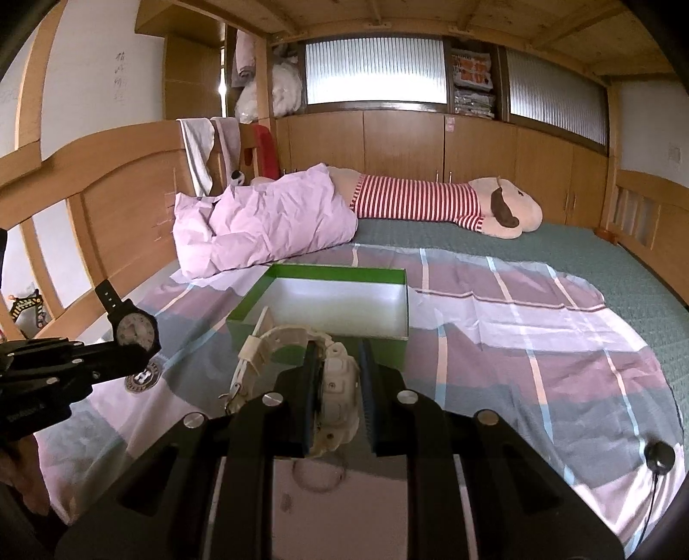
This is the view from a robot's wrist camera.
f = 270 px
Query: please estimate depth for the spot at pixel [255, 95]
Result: 105.4 cm.
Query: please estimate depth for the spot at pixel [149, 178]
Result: 55.9 cm.
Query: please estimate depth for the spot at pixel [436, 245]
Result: 78.8 cm.
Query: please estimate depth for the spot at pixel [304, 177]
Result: 82.5 cm.
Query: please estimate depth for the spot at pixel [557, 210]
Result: 102.5 cm.
